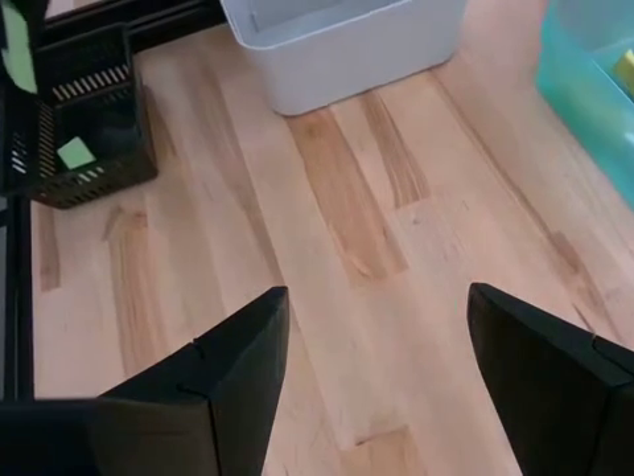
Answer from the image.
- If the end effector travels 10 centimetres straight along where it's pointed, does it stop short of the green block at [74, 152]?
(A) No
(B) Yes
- B
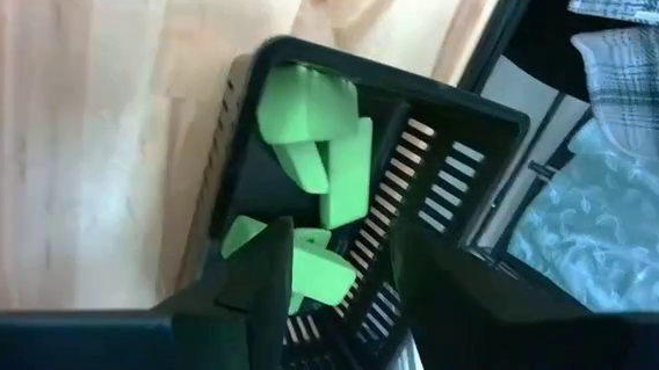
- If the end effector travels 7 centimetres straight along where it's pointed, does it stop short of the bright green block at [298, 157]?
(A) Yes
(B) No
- B
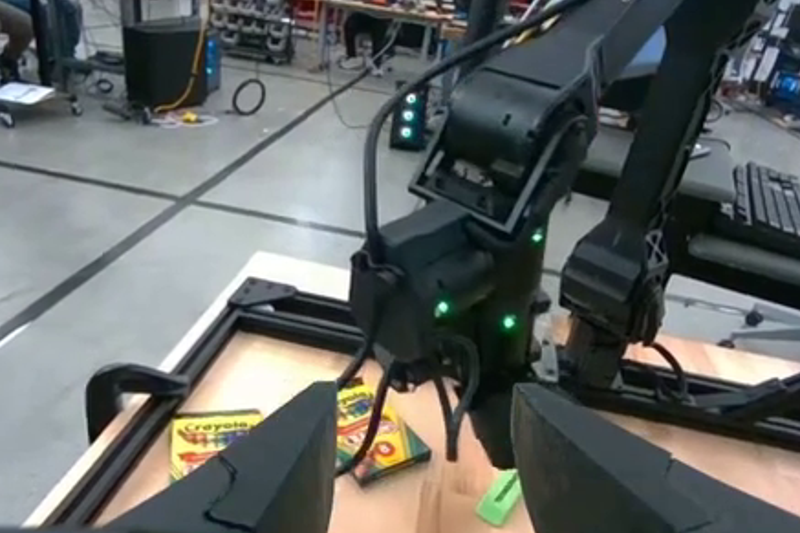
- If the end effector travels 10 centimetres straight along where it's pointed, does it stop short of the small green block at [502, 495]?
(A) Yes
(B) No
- A
